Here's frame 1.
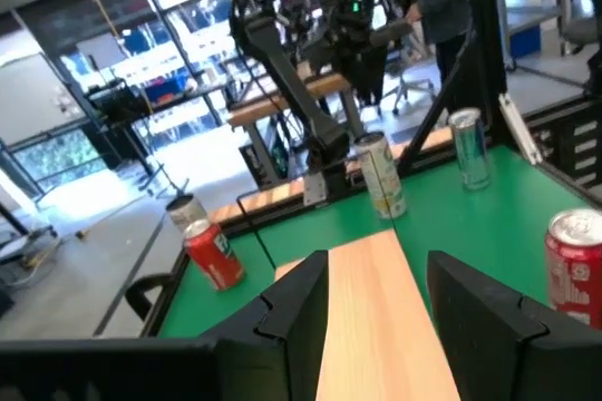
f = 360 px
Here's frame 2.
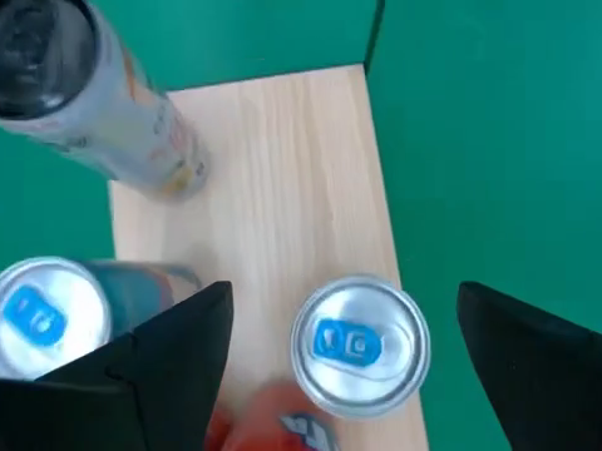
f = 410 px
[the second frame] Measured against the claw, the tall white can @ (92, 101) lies left.
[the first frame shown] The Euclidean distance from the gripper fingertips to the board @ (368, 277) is 40 centimeters.
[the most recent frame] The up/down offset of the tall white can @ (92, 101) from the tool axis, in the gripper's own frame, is 5 centimeters up.
